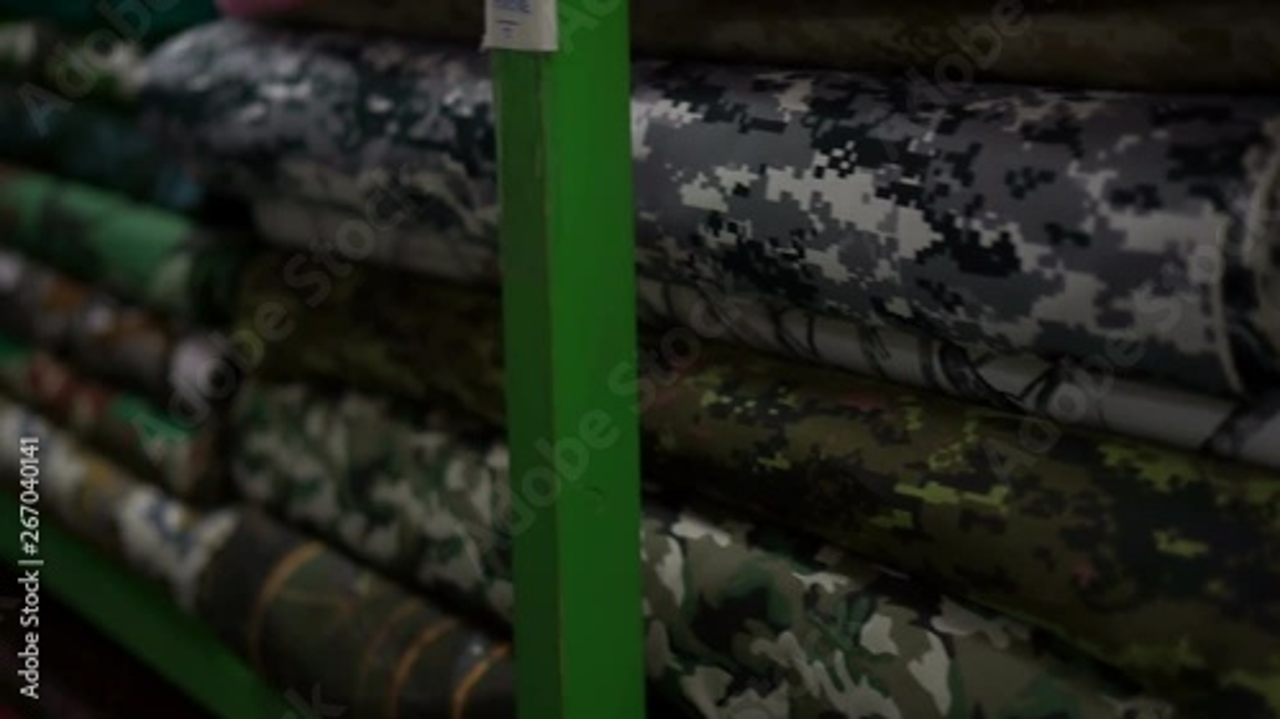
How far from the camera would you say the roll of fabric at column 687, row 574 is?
214 centimetres

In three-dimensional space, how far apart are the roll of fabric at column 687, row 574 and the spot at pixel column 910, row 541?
25 centimetres

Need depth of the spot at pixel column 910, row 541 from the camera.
198 centimetres

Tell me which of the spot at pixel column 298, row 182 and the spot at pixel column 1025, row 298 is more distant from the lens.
The spot at pixel column 298, row 182

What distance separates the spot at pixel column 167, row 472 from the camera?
275 centimetres

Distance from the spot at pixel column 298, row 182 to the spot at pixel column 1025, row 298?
92 centimetres

